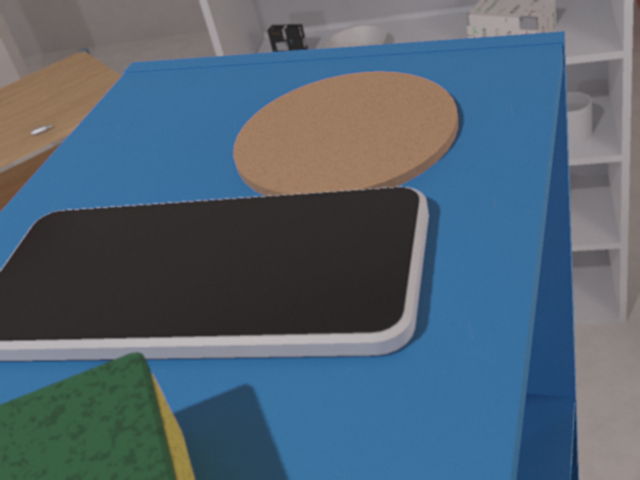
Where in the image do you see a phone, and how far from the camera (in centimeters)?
[218,278], 25.7 centimeters

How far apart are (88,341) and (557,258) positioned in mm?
257

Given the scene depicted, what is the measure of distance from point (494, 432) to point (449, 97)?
159 millimetres

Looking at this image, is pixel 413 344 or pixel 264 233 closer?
pixel 413 344

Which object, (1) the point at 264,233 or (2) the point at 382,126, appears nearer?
(1) the point at 264,233

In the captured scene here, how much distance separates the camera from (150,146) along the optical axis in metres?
0.351

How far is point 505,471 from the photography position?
0.191 metres

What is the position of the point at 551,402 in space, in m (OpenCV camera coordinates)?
(0.135, 0.095, 0.481)

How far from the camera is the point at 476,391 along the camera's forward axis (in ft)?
0.693

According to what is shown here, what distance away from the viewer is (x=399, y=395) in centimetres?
21.6

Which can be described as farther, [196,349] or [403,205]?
[403,205]

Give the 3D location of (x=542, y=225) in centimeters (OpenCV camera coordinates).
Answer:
(7.1, -0.5, 26.3)

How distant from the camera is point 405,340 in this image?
227mm

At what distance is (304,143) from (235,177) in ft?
0.097

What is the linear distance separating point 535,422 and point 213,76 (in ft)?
0.869

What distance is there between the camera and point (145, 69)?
1.357ft

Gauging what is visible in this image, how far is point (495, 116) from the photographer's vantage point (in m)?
0.312

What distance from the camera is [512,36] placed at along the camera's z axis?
0.358m
